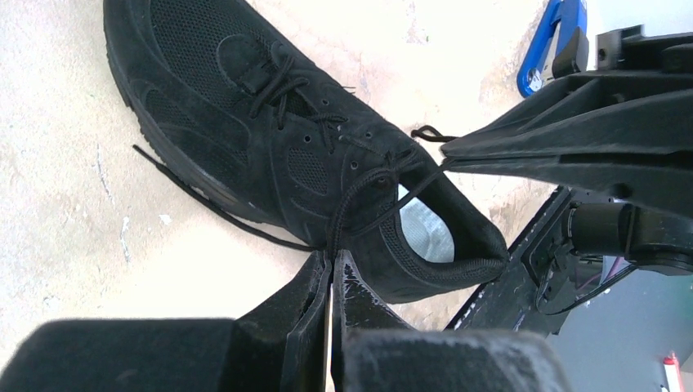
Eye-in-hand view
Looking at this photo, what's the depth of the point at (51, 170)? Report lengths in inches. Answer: About 7.6 inches.
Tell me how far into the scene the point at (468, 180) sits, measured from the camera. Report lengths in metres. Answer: About 0.361 metres.
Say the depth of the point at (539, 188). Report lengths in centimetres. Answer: About 42.5 centimetres.
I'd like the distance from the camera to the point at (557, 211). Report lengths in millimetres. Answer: About 428 millimetres.
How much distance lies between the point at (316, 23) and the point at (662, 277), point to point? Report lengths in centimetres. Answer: About 66.4 centimetres.
